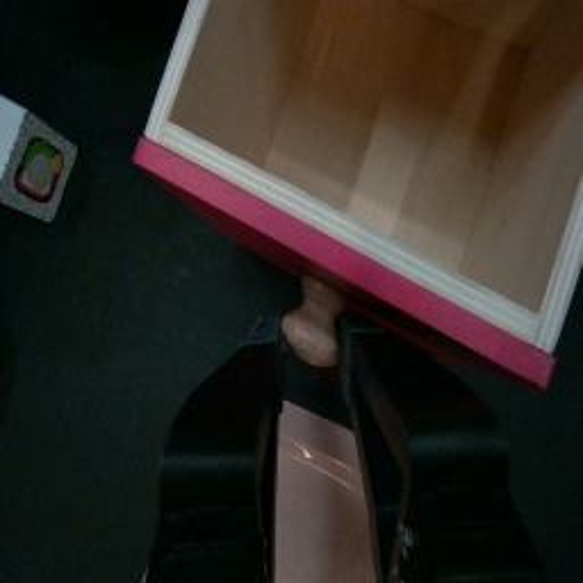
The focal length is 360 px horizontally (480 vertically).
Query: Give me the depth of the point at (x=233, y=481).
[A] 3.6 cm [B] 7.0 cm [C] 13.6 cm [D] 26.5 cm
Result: B
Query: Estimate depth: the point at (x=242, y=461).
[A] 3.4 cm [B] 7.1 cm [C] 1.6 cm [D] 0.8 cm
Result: B
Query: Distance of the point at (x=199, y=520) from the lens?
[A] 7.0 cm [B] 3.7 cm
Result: A
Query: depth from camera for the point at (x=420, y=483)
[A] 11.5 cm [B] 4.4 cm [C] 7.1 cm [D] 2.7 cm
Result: C
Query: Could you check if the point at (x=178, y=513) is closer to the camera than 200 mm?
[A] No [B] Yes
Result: B
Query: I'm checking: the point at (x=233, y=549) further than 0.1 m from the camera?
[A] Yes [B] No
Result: B
